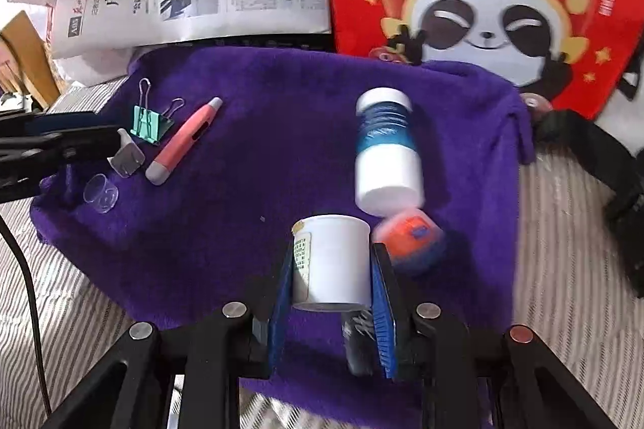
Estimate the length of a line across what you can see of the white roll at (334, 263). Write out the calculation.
Physical size ≈ 2.6 cm
Edges: (294, 263), (369, 263)
Size in the image = 369 - 294 = 75 px
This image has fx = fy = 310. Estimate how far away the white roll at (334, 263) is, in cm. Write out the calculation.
Distance from the camera = focal length × physical size / size in the image = 310 × 2.6 / 75 = 10.7 cm
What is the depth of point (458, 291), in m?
0.148
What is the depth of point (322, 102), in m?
0.232
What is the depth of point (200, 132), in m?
0.229
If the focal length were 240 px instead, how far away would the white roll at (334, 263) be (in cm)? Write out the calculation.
Distance from the camera = focal length × physical size / size in the image = 240 × 2.6 / 75 = 8.3 cm
